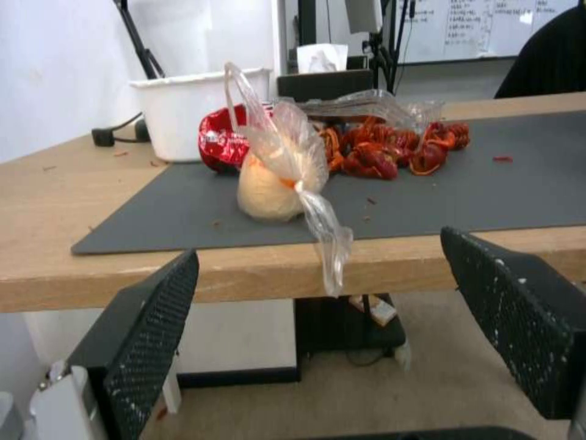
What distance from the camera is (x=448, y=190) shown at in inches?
11.63

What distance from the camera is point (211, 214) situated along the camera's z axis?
0.288 m

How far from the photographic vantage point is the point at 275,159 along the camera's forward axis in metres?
0.231

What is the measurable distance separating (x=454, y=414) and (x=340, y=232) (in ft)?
3.378

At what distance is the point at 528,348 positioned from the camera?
76mm

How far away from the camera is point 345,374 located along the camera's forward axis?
3.693ft

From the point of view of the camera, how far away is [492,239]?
0.715 feet

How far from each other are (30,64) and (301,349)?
1.080 metres

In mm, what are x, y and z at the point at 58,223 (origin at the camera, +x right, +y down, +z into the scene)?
(-236, -1, 301)

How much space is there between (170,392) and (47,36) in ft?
2.849

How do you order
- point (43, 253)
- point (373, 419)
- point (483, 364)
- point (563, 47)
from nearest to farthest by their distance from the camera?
point (43, 253) → point (373, 419) → point (483, 364) → point (563, 47)

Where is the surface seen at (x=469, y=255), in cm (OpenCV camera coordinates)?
(6.0, 0.8, 10.1)

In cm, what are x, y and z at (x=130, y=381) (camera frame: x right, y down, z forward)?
(-4.0, 3.0, 7.5)

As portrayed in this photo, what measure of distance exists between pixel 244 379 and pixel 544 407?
3.728 feet

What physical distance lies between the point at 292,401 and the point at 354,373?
9.94 inches

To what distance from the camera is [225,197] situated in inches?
12.79

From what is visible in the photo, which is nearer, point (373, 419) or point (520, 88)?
point (373, 419)

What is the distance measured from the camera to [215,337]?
1.074 metres

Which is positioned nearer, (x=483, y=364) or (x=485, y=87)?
(x=483, y=364)

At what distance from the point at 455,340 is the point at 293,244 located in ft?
4.126

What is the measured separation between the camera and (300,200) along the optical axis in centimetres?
25.4

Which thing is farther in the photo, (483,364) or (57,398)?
(483,364)

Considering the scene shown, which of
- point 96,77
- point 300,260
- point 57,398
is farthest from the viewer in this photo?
point 96,77
